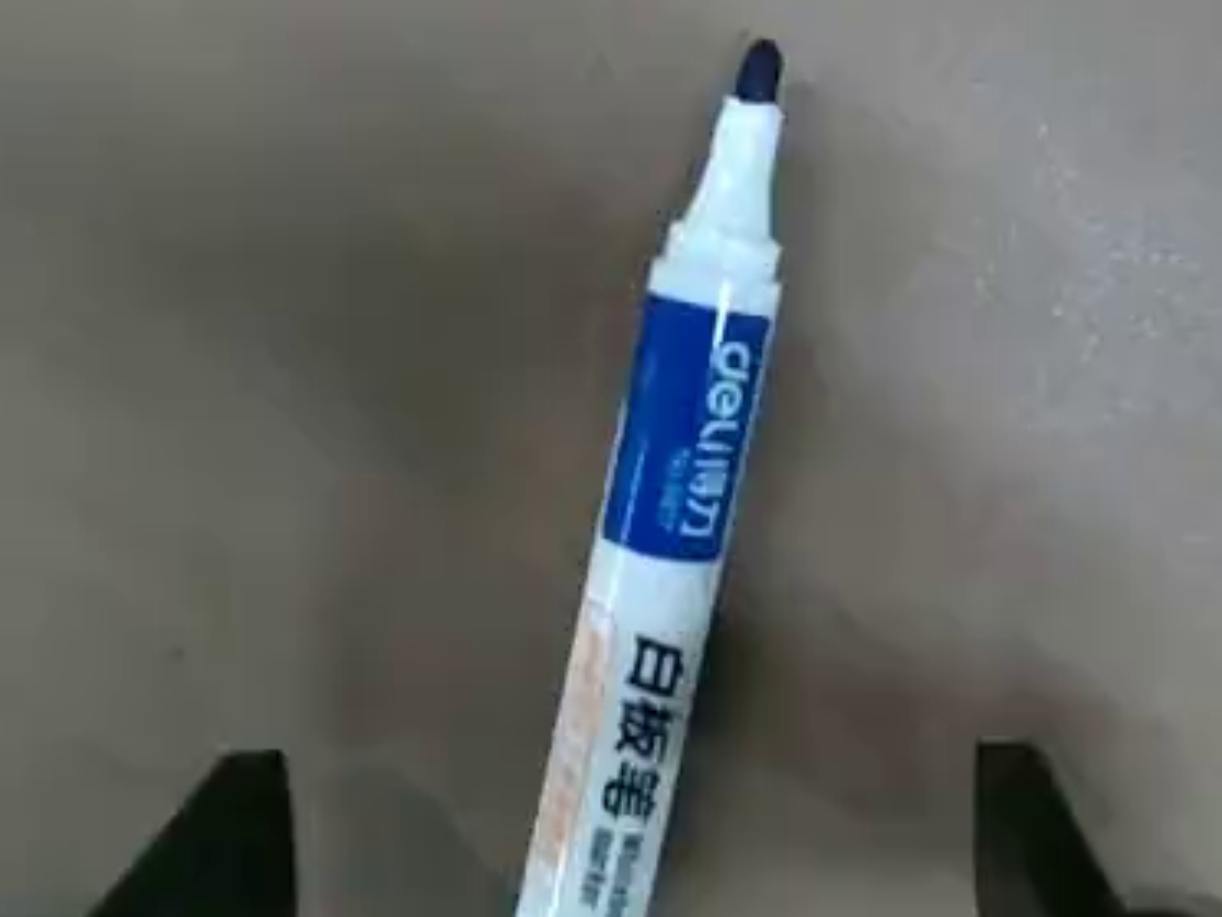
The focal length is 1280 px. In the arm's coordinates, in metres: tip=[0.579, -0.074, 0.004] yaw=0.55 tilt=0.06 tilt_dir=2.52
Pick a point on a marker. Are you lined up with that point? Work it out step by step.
Marker: at (661, 580)
Spot straight below the gripper: (643, 767)
Offset right in the image ≈ 0.003 m
Offset up in the image ≈ 0.026 m
Image right, in the arm's axes = (cos(yaw), sin(yaw)) = (cos(0.55), sin(0.55)) = (0.853, 0.523)
Image up, in the arm's axes = (-sin(yaw), cos(yaw)) = (-0.523, 0.853)
Move = offset right * image right + offset up * image up = 0.003 * (0.853, 0.523) + 0.026 * (-0.523, 0.853) = (-0.011, 0.024) m
Goal = tip + move = (0.579, -0.074) + (-0.011, 0.024) = (0.568, -0.050) m
Length of the move = sqrt((-0.011)^2 + 0.024^2) = 0.026 m
Lined up (within 0.02 m)? 0.026 >= 0.02, so no
